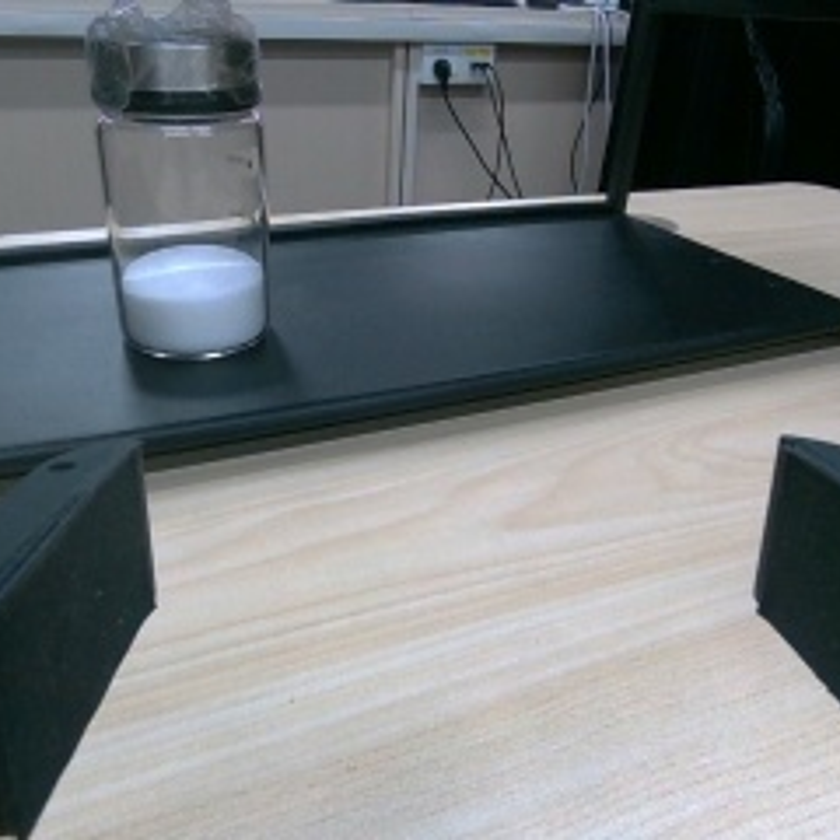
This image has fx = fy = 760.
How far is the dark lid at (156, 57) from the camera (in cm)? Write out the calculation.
True span ≈ 5.2 cm
Endpoints: (89, 57), (257, 57)
Span in the image = 257 − 89 = 168 px
Depth = focal length × true span ÷ span in the image = 760 × 5.2 ÷ 168 = 23.5 cm
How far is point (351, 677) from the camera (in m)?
0.17
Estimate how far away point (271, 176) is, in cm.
163.2
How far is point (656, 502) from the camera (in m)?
0.23
